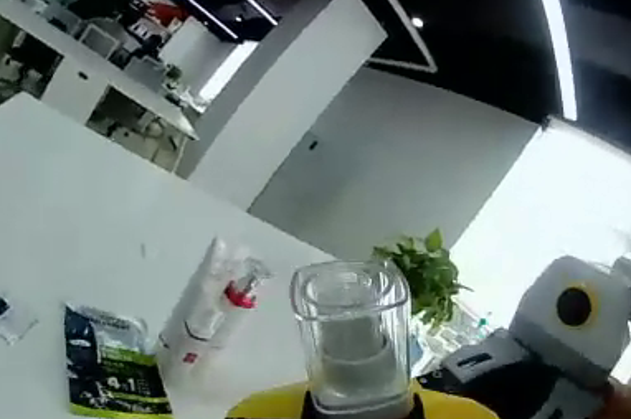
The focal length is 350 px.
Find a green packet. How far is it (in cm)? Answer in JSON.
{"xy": [114, 380], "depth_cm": 26.9}
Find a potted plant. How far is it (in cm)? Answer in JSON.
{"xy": [422, 259], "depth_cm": 122.2}
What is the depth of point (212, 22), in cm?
496.3
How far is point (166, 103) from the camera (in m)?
2.639
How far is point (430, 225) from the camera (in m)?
2.920
